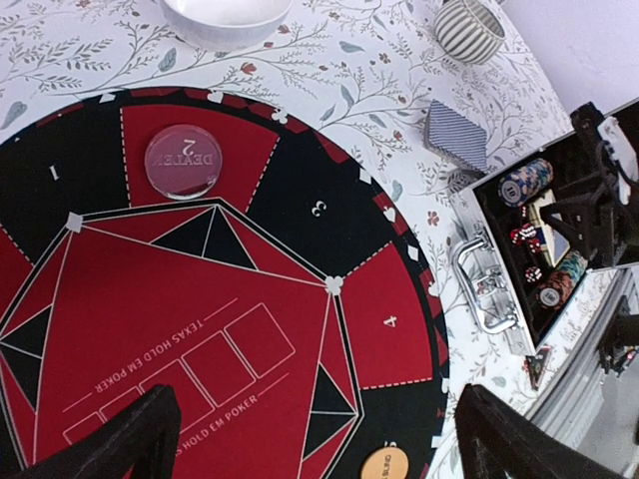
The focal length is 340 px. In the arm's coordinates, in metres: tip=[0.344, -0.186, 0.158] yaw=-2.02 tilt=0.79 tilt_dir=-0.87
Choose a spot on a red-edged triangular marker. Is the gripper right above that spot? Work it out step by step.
Red-edged triangular marker: pixel (147, 227)
Where the gripper would land: (236, 357)
Offset right in the image ≈ -0.070 m
Offset up in the image ≈ 0.088 m
Image right, in the arm's axes = (cos(yaw), sin(yaw)) = (cos(-2.02), sin(-2.02)) = (-0.434, -0.901)
Image up, in the arm's axes = (-sin(yaw), cos(yaw)) = (0.901, -0.434)
Move = offset right × image right + offset up × image up = -0.070 × (-0.434, -0.901) + 0.088 × (0.901, -0.434) = (0.110, 0.025) m
Target = tip + move = (0.344, -0.186) + (0.110, 0.025) = (0.454, -0.161) m
Length of the move = √(0.110² + 0.025²) = 0.113 m
Lined up (within 0.02 m)? 0.113 ≥ 0.02, so no
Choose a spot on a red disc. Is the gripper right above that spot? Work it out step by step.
Red disc: pixel (183, 159)
Where the gripper would land: (236, 357)
Offset right in the image ≈ -0.051 m
Offset up in the image ≈ 0.142 m
Image right, in the arm's axes = (cos(yaw), sin(yaw)) = (cos(-2.02), sin(-2.02)) = (-0.434, -0.901)
Image up, in the arm's axes = (-sin(yaw), cos(yaw)) = (0.901, -0.434)
Move = offset right × image right + offset up × image up = -0.051 × (-0.434, -0.901) + 0.142 × (0.901, -0.434) = (0.150, -0.016) m
Target = tip + move = (0.344, -0.186) + (0.150, -0.016) = (0.494, -0.202) m
Length of the move = √(0.150² + (-0.016)²) = 0.151 m
Lined up (within 0.02 m)? 0.151 ≥ 0.02, so no
